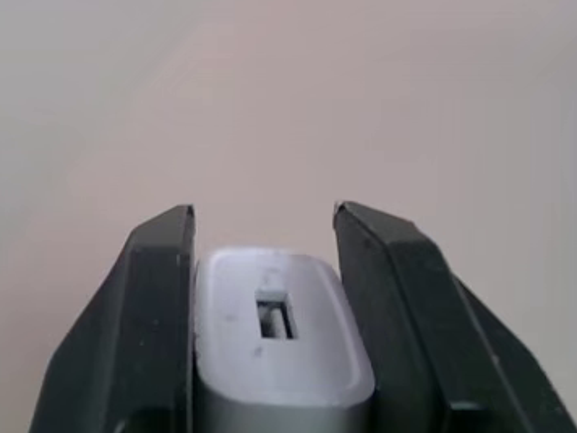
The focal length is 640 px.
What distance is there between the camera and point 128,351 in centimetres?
6.4

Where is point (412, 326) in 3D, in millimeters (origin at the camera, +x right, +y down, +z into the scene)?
(13, 11, 69)

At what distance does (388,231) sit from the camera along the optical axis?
86 millimetres

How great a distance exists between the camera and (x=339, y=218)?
0.098m

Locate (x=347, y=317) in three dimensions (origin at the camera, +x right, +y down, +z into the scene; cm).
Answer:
(0.7, 1.3, 8.6)

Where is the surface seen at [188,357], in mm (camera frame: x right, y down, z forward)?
(-10, 14, 64)

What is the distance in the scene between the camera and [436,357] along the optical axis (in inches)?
2.60

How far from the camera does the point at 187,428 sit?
2.42 inches

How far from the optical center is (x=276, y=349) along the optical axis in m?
0.078

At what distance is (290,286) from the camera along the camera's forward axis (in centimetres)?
9.0

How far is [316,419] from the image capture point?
0.238 ft

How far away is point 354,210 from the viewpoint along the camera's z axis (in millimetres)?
95
